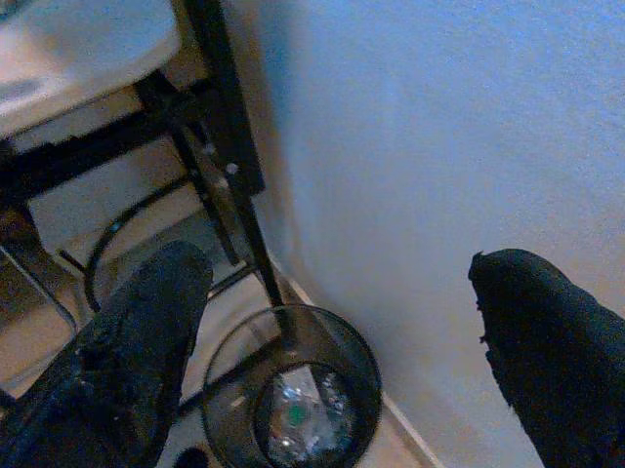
Tell me whether the spot at pixel (485, 293) is closer to the camera than the spot at pixel (529, 236). Yes or no?
=> yes
Tell me whether the spot at pixel (432, 49) is closer to the camera than the spot at pixel (94, 345). Yes or no?
=> no
Tell me whether the spot at pixel (368, 377) is closer to the camera than the spot at pixel (490, 327). Yes or no?
=> no
How far back from the lens is the spot at pixel (153, 448)? Tell me briefly.
=> About 6.9 centimetres.
In three-dimensional space, how far apart are the spot at pixel (485, 293) and the spot at pixel (368, 377)? Tell me briefly.
=> Best guess: 57.0 centimetres.
